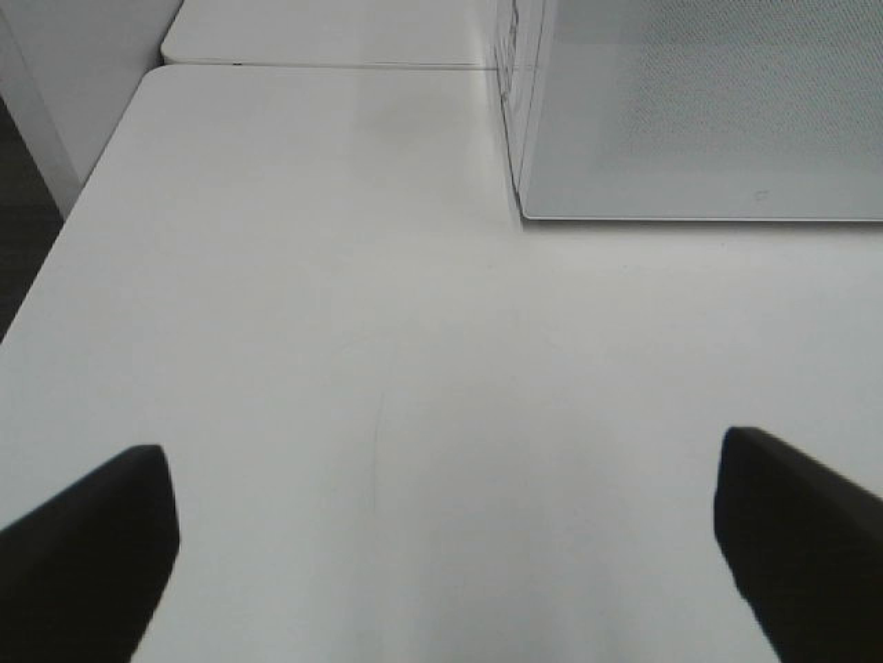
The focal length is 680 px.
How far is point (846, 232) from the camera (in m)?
0.558
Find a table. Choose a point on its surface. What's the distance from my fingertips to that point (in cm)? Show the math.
Where the fingertips would meet: at (438, 480), depth ≈ 12.1 cm
Table: at (331, 61), depth ≈ 71.3 cm
Ahead = object depth − fingertip depth = 71.3 − 12.1 = 59.2 cm
Right of the fingertips ≈ -11.2 cm
Down from the fingertips ≈ -28.2 cm
Distance = √(ahead² + right² + down²) = √(59.2² + (-11.2)² + (-28.2)²) = 66.5 cm
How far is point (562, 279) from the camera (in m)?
0.512
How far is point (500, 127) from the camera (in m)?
0.643
